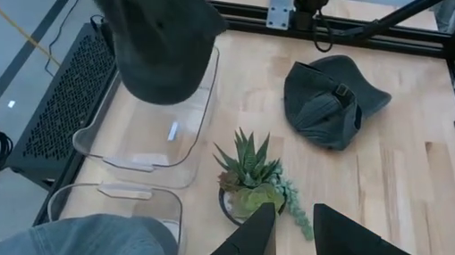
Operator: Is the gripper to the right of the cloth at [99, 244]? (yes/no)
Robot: yes
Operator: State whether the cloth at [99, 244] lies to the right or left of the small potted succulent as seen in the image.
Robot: left
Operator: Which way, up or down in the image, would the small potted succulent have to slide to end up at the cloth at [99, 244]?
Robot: down
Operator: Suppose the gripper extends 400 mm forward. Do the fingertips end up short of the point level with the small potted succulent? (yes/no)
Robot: no
